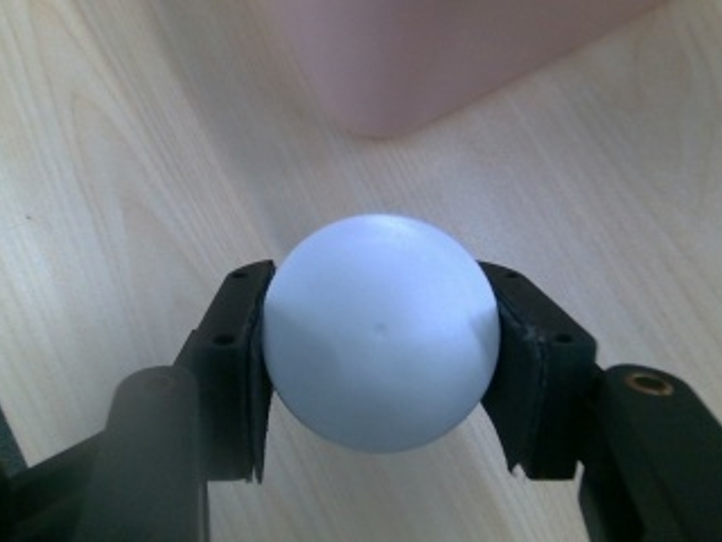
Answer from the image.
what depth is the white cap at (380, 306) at 8 cm
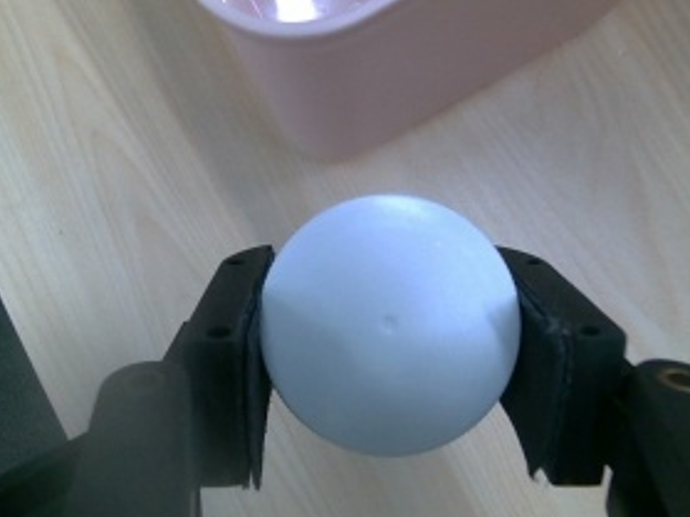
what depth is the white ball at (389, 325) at 8 cm
